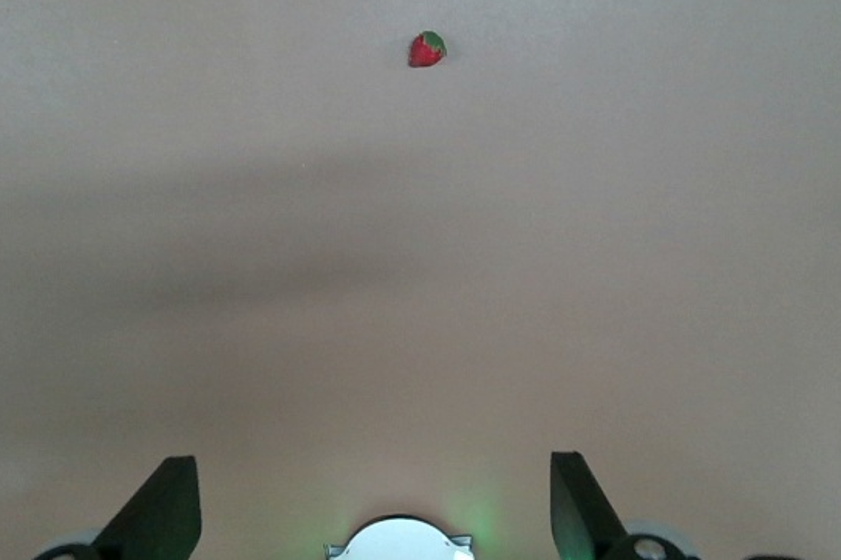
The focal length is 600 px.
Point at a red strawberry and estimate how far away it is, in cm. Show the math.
Pixel: (427, 50)
Edge pixels: (410, 66), (440, 36)
Apparent size = sqrt((440 - 410)**2 + (66 - 36)**2) = 42 px
True size ~ 4.0 cm
Depth = focal length * true size / apparent size = 600 * 4.0 / 42 = 57.1 cm
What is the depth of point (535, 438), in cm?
72.0
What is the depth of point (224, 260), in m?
0.651
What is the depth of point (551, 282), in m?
0.662
